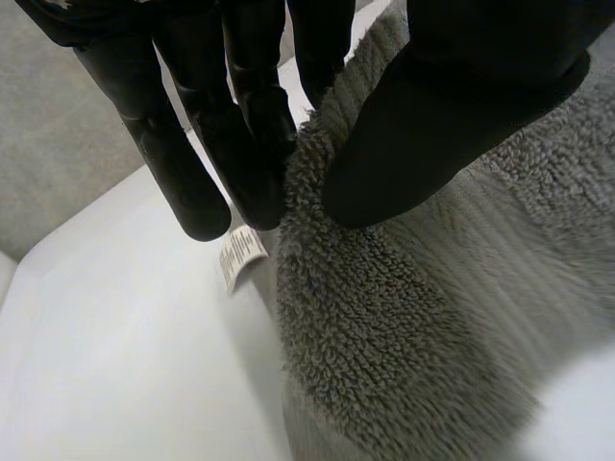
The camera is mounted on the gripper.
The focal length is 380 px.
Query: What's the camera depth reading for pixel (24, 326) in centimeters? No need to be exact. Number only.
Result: 39
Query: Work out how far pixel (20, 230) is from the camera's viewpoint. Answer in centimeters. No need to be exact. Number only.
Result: 57
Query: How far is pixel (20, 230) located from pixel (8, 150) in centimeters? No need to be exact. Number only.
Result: 12
